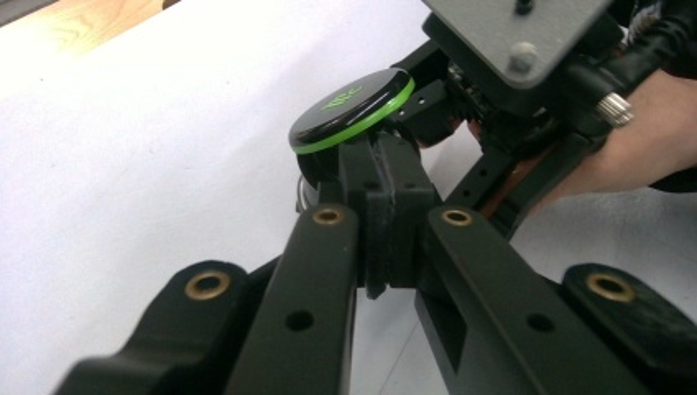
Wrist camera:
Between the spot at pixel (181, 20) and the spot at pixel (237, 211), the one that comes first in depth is the spot at pixel (237, 211).
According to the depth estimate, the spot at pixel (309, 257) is 2.7 inches from the camera.
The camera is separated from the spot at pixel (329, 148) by 5.2 inches.
